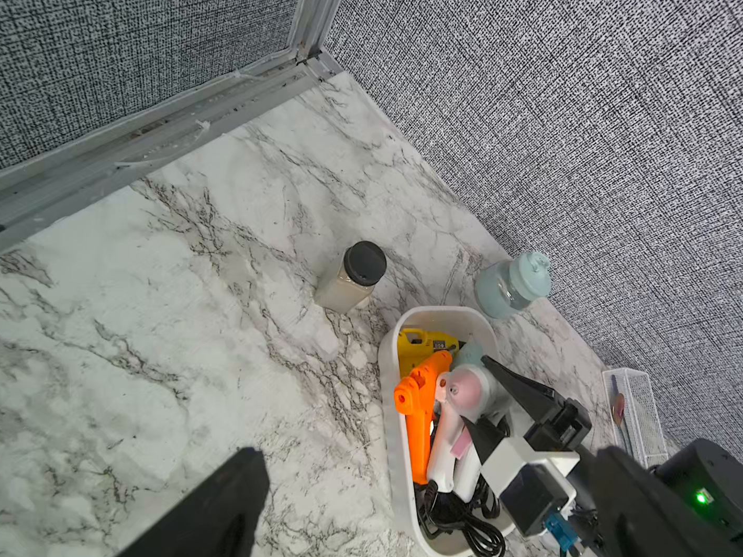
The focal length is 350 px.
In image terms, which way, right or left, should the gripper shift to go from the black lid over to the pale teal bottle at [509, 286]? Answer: right
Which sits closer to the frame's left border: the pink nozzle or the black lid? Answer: the black lid
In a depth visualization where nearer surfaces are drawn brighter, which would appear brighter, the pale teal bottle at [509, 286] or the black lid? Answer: the black lid
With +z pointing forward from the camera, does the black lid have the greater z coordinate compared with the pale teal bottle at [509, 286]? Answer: no
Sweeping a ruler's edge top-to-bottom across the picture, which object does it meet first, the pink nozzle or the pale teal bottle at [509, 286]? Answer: the pale teal bottle
